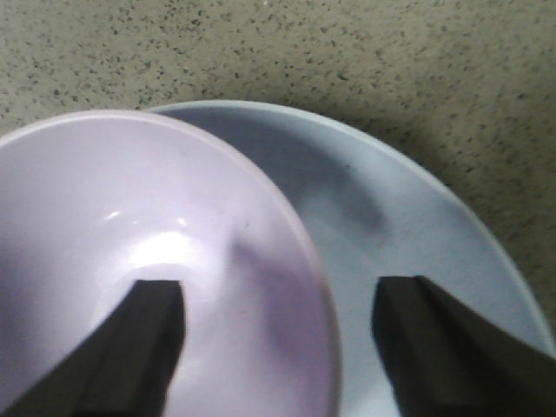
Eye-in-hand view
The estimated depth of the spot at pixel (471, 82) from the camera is 7.1 inches.
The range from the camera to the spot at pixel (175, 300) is 4.0 inches.
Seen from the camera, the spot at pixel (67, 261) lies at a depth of 6.0 inches.
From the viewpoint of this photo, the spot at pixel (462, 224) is 5.8 inches away.
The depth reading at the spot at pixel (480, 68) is 7.1 inches.
